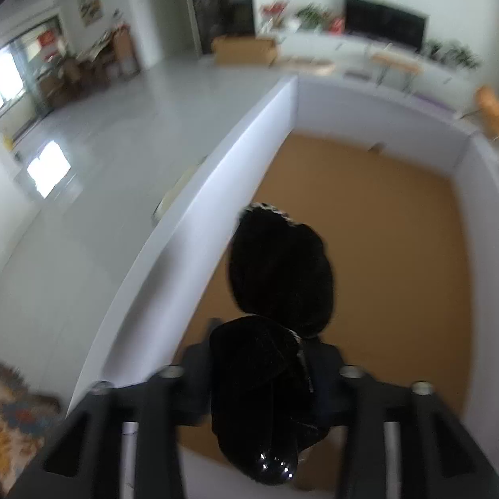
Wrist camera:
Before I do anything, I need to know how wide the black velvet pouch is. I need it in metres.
0.048
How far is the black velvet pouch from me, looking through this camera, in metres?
0.095
